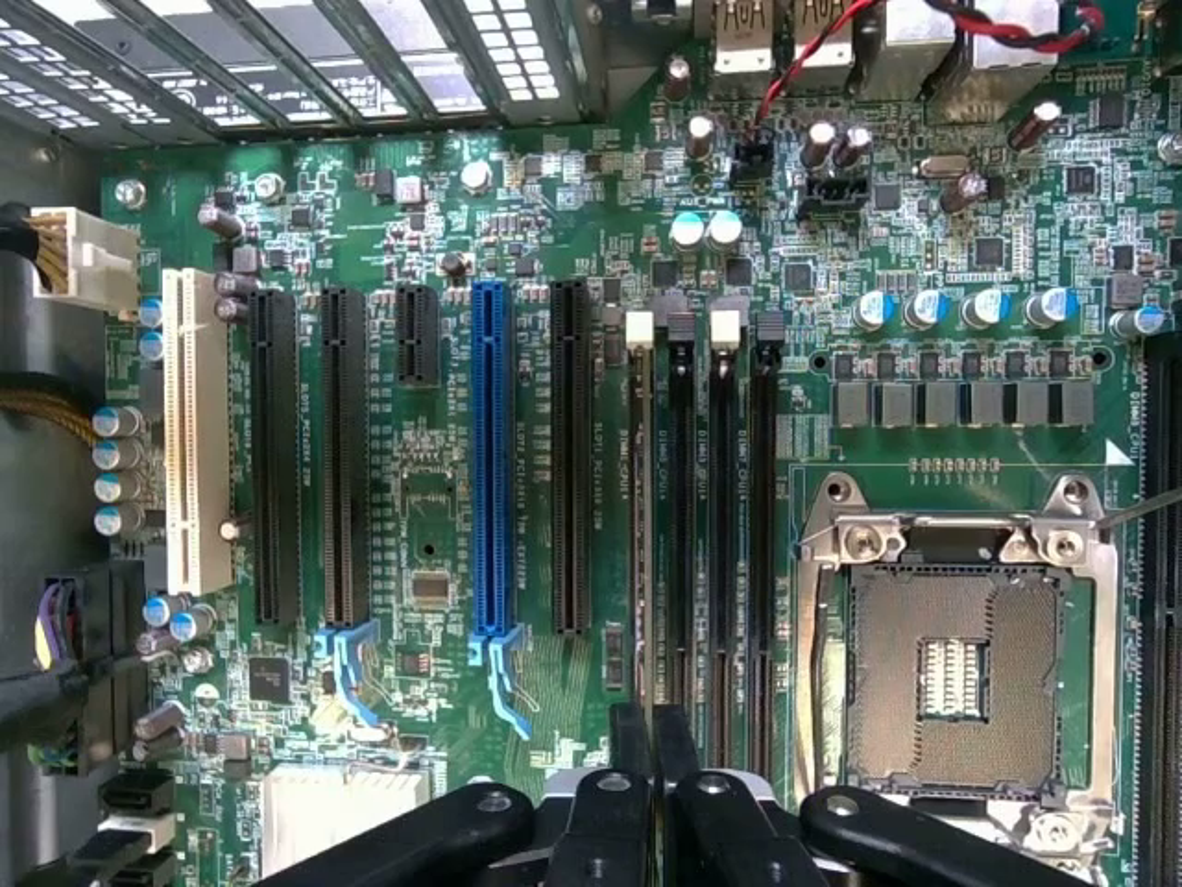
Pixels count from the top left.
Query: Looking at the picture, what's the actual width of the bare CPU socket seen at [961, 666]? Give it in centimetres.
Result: 5.0
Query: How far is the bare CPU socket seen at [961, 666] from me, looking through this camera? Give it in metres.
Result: 0.181
